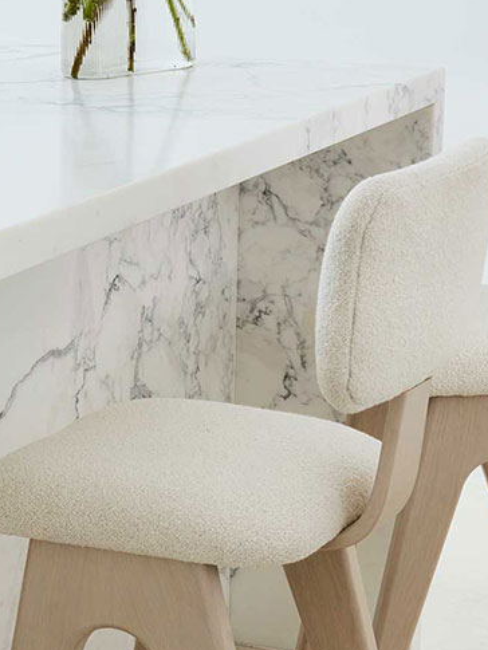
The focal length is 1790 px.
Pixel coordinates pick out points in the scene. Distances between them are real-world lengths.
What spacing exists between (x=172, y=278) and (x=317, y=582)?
2.37ft

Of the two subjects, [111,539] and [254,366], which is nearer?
[111,539]

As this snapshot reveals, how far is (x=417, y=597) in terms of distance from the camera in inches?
85.5

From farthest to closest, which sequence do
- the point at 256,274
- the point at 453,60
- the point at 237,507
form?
1. the point at 453,60
2. the point at 256,274
3. the point at 237,507

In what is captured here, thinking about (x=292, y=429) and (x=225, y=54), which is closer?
(x=292, y=429)

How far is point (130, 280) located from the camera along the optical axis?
2.31 meters

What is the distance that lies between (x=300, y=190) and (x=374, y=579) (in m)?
0.57

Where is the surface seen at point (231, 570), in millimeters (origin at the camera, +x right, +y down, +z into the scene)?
(-19, 365, 2685)

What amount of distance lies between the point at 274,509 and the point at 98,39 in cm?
83

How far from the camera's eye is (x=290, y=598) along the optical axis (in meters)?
2.69

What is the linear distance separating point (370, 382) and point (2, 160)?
0.45m

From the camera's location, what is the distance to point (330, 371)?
5.03ft

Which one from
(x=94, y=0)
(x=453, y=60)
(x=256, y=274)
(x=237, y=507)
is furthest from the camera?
(x=453, y=60)

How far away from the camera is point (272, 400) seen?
2.63 m

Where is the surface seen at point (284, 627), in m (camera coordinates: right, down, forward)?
(0.06, 0.45, 2.70)

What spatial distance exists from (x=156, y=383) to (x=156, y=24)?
487mm

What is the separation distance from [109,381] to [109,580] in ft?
2.29

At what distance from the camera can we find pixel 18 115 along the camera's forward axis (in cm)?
197

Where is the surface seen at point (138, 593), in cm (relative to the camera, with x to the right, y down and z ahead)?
(-9, 24, 160)

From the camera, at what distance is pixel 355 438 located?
1.78 m

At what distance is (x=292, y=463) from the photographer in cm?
169

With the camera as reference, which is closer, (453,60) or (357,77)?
(357,77)

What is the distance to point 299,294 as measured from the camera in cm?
258
